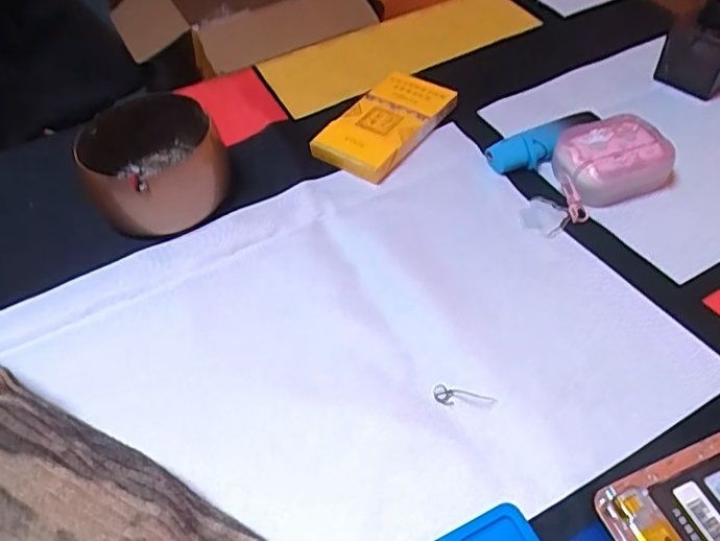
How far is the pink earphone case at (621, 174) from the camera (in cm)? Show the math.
Edges: (560, 186), (669, 140)
Physical span ≈ 7.2 cm
Apparent span = √((669 − 560)² + (186 − 140)²) = 118 px
Focal length ≈ 600 px
Distance = focal length × physical span ÷ apparent span = 600 × 7.2 ÷ 118 = 36.6 cm
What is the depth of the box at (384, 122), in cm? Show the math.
Edges: (311, 152), (457, 93)
Physical span ≈ 11.0 cm
Apparent span = √((457 − 311)² + (152 − 93)²) = 157 px
Distance = focal length × physical span ÷ apparent span = 600 × 11.0 ÷ 157 = 42.0 cm
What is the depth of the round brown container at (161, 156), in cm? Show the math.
Edges: (74, 161), (229, 161)
Physical span ≈ 9.9 cm
Apparent span = 229 − 74 = 155 px
Distance = focal length × physical span ÷ apparent span = 600 × 9.9 ÷ 155 = 38.3 cm
